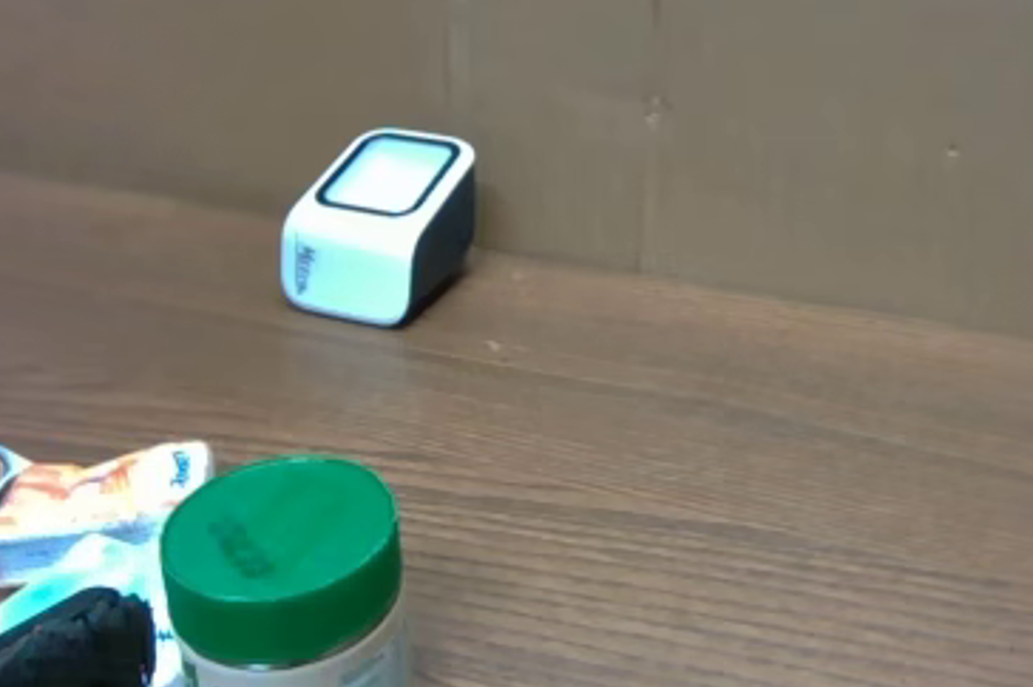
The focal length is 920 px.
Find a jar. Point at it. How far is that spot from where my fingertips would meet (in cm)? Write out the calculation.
Where the fingertips would meet: pixel (622, 640), depth ≈ 9.5 cm
Jar: pixel (282, 535), depth ≈ 26.0 cm
Ahead = object depth - fingertip depth = 26.0 - 9.5 = 16.5 cm
Right of the fingertips ≈ -9.7 cm
Down from the fingertips ≈ 3.1 cm
Straight-line distance = √(ahead² + right² + down²) = √(16.5² + (-9.7)² + 3.1²) = 19.4 cm
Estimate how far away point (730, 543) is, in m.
0.393
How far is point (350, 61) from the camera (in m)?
0.661
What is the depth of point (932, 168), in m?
0.570
